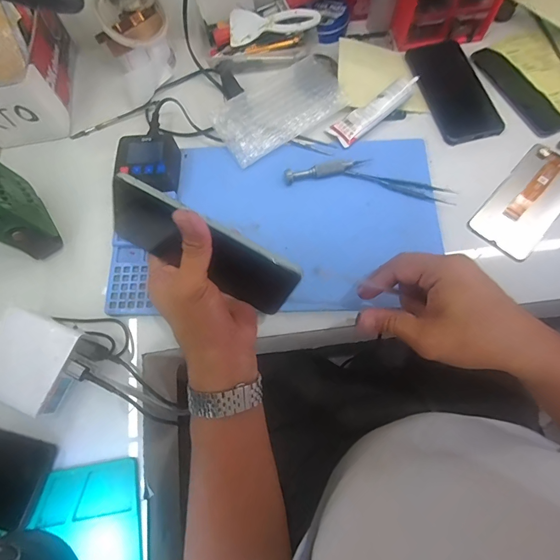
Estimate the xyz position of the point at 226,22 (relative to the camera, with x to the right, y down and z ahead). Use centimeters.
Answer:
(-7.9, -37.6, 52.2)

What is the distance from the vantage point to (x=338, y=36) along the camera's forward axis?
0.51m

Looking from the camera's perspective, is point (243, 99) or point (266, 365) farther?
point (266, 365)

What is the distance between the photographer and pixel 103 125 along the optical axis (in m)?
0.49

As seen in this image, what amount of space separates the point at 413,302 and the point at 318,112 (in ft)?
0.91

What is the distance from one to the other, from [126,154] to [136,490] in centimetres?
36.8

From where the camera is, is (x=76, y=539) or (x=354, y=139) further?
(x=354, y=139)

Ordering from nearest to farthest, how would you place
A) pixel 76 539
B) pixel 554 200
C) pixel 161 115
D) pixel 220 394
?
pixel 220 394 → pixel 76 539 → pixel 554 200 → pixel 161 115

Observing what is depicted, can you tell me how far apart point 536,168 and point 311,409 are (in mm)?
435

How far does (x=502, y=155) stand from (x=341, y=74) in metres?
0.24

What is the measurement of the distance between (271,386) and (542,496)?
34.6cm

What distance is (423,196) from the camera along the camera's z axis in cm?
43.3

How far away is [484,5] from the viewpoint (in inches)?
20.00

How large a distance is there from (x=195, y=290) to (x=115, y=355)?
6.74 inches

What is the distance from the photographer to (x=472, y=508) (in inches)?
10.30

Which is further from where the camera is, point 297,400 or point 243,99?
point 297,400

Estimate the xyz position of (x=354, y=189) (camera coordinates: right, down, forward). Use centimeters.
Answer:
(9.1, -11.0, 43.9)

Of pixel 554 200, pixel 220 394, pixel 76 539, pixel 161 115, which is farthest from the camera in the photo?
pixel 161 115

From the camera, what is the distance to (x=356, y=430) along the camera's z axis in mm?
539

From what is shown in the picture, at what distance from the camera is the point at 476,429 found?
0.37 meters

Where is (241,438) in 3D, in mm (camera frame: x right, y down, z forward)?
(-33, 136, 312)

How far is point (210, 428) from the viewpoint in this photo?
0.30 m

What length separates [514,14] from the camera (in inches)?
21.35
